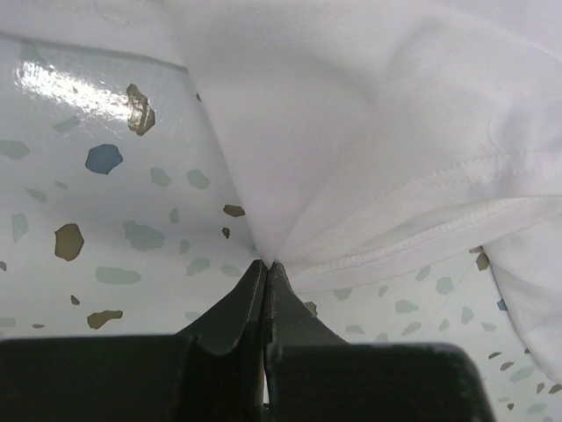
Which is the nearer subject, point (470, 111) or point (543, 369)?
point (470, 111)

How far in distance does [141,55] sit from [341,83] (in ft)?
0.258

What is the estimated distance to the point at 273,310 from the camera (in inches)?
3.60

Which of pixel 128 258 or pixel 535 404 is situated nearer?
pixel 128 258

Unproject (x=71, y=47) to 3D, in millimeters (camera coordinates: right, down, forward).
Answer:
(-80, -62, 125)

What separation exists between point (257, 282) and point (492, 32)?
0.456ft

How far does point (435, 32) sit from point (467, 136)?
0.049m

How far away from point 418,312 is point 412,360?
0.664 ft

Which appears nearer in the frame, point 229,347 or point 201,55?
point 229,347

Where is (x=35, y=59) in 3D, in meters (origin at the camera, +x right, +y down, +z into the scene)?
(-0.093, -0.057, 0.125)

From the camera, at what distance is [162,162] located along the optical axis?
0.149 meters

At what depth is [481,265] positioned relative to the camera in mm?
207

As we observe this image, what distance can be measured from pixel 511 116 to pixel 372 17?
81 millimetres

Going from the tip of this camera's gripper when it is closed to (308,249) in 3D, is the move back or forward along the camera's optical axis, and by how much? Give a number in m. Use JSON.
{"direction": "forward", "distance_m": 0.024}

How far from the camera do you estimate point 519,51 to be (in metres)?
0.145

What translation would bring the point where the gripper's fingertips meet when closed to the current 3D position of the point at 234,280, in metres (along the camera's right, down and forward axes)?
(-0.020, 0.011, 0.033)

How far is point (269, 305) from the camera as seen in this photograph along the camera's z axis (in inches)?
3.78

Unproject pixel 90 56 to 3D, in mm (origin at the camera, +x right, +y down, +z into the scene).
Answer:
(-74, -59, 127)

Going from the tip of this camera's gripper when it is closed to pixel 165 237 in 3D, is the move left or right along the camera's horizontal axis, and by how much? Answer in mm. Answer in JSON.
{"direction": "left", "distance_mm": 50}

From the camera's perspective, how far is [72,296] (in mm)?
170

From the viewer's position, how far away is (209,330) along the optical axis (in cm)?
7.8

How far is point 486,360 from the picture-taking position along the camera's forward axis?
25.1 centimetres

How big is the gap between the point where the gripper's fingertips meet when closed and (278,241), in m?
0.025

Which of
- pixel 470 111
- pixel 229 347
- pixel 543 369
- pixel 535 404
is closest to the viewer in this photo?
pixel 229 347

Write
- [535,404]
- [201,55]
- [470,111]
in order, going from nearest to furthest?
[201,55] → [470,111] → [535,404]

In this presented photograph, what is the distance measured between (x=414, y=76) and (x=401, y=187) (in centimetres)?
5.0

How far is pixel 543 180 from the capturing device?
0.155 metres
